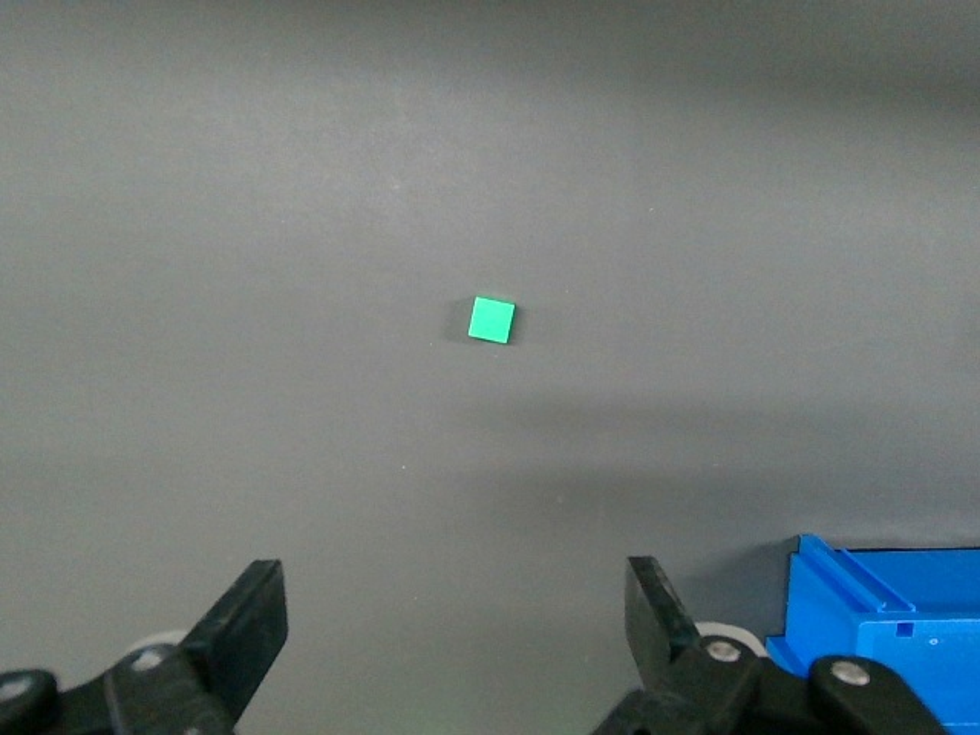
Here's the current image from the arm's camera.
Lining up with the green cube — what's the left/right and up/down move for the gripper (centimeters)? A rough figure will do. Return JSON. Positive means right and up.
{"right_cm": 1, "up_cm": 8}

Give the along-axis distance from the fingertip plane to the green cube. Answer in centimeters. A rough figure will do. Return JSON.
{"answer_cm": 39}

